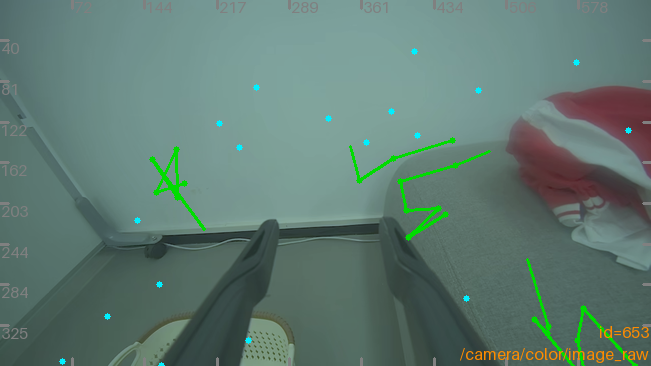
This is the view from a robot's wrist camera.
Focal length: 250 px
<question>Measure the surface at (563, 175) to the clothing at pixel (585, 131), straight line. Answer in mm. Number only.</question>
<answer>43</answer>
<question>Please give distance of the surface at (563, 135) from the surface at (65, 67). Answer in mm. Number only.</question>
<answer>977</answer>
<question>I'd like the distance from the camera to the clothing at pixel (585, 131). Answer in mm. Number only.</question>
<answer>206</answer>
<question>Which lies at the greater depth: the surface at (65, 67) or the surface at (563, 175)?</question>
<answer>surface at (65, 67)</answer>
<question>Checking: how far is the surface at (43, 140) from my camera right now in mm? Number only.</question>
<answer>694</answer>
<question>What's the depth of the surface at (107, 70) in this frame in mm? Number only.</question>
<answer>591</answer>
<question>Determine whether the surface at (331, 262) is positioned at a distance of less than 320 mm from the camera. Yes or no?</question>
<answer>No</answer>
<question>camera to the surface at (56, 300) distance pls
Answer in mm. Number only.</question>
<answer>704</answer>
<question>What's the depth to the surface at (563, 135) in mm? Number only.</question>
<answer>222</answer>
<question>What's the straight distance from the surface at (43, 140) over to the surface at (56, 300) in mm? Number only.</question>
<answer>477</answer>
